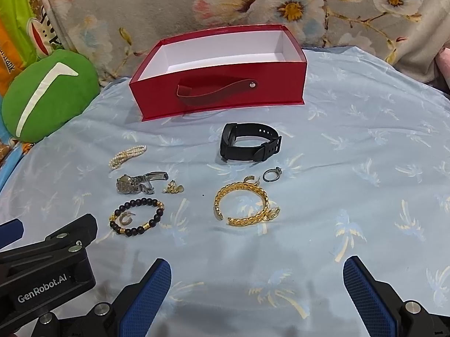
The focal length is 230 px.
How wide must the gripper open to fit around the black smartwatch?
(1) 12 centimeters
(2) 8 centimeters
2
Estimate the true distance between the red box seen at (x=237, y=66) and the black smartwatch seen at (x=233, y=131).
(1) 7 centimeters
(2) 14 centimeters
2
